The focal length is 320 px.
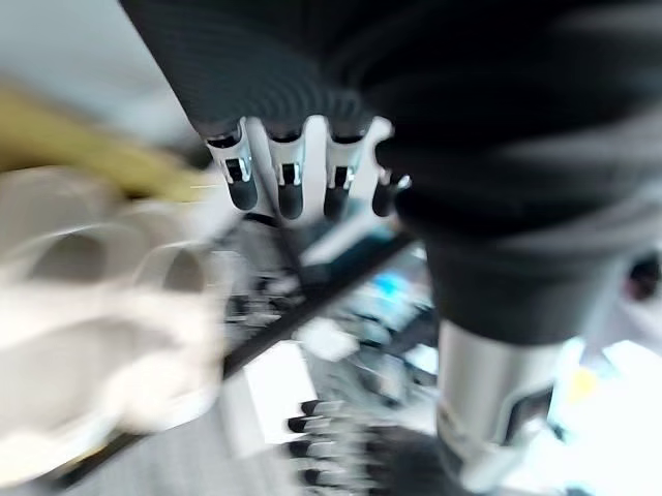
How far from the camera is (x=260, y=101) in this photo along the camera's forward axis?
8.8 cm

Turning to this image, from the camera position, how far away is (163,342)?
0.983 ft

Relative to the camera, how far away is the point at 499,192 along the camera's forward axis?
0.060 m

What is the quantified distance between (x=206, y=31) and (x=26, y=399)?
0.276 m

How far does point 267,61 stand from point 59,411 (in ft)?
0.909

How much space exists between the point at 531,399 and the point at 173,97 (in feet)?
1.132

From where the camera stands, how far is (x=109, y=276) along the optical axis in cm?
28.1

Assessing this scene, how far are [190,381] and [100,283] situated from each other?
11.6 cm

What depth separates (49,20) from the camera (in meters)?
0.219

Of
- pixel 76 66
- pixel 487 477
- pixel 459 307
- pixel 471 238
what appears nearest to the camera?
pixel 471 238

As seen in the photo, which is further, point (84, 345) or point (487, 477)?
point (84, 345)

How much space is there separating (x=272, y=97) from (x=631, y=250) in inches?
3.44

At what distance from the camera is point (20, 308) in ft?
0.772

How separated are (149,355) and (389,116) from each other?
30.2 cm

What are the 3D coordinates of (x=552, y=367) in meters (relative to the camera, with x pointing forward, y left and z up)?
(0.092, -0.060, -0.028)

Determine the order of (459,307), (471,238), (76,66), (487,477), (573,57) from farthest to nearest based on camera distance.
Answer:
(76,66) → (487,477) → (459,307) → (471,238) → (573,57)

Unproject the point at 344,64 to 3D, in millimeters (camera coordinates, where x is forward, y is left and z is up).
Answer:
(63, -1, 40)

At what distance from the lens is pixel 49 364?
0.764ft

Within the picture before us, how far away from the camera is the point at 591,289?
2.86 inches

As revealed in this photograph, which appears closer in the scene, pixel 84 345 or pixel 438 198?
pixel 438 198

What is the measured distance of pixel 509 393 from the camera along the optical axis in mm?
99

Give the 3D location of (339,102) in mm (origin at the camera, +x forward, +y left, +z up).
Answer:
(82, 0, 42)
